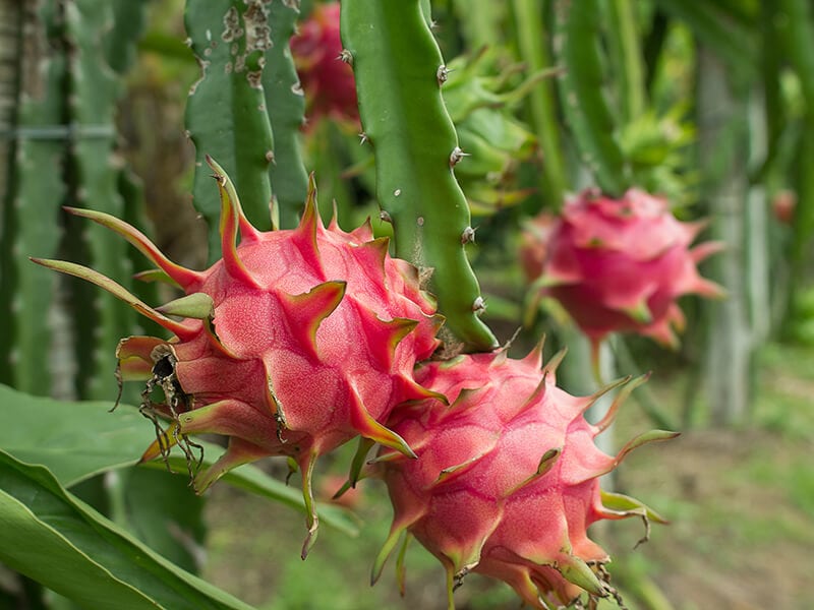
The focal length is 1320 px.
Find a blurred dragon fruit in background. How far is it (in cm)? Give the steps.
Location: (623, 264)
Endpoints: (525, 246), (722, 289)
Apparent size = √((722 - 525)² + (289 - 246)²) = 202 px
Real size ≈ 12.0 cm
Depth = focal length · real size / apparent size = 1320 · 12.0 / 202 = 78.4 cm
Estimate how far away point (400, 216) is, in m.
0.53
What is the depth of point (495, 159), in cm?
65.9
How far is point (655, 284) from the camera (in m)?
0.77
